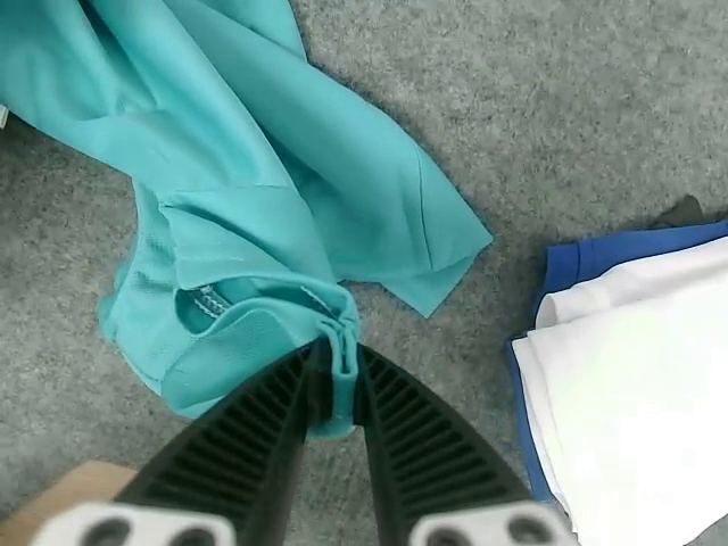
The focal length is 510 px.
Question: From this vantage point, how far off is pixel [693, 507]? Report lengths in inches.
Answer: 10.5 inches.

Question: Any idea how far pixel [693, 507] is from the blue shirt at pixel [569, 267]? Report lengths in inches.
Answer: 5.5 inches.

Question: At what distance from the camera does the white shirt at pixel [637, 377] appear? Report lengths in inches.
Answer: 9.8 inches.

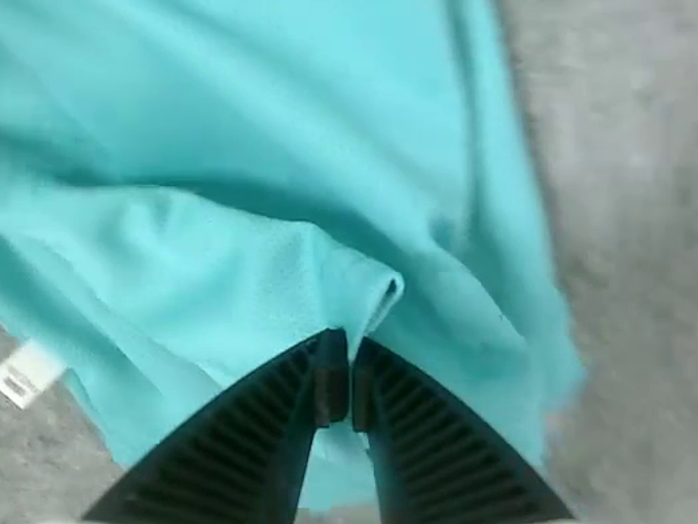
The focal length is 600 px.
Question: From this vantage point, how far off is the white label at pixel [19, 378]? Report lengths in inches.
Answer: 7.9 inches.

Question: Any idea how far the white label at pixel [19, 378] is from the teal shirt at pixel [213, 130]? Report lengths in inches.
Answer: 4.4 inches.

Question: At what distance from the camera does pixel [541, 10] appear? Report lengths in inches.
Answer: 5.7 inches.

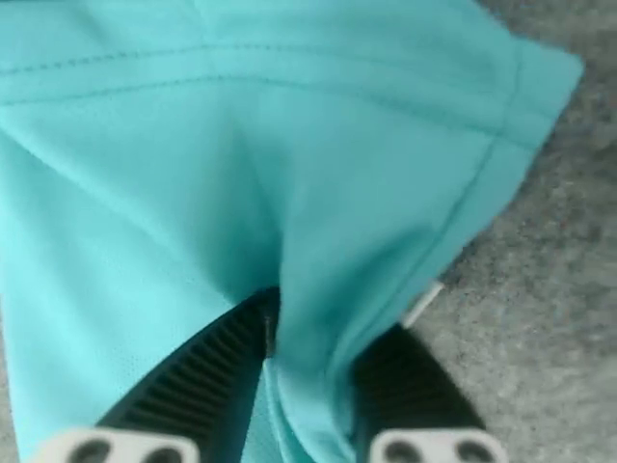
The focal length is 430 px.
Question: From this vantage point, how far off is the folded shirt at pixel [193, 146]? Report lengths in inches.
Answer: 4.9 inches.

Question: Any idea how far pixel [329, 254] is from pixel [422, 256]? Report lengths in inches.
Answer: 1.0 inches.

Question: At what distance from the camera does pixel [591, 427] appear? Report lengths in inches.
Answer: 4.8 inches.

